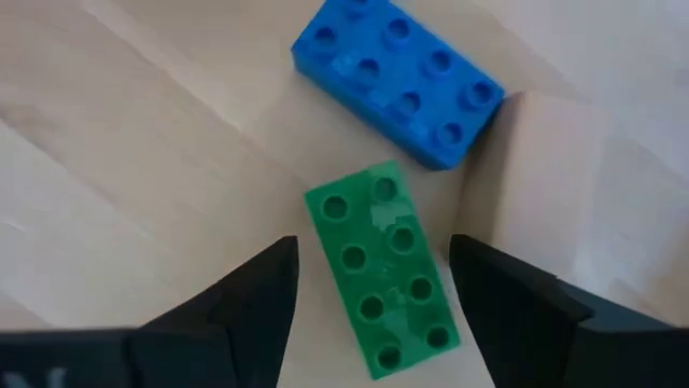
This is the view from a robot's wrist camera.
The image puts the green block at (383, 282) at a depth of 9.9cm.
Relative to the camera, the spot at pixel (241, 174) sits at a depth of 12.5cm.
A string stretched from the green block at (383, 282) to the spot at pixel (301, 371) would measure 5.5cm.
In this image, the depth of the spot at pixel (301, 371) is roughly 12.6cm.
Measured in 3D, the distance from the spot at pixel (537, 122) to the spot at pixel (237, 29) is 10.6cm.
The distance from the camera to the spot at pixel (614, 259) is 13.7cm.
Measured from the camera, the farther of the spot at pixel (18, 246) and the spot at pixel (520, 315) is the spot at pixel (18, 246).
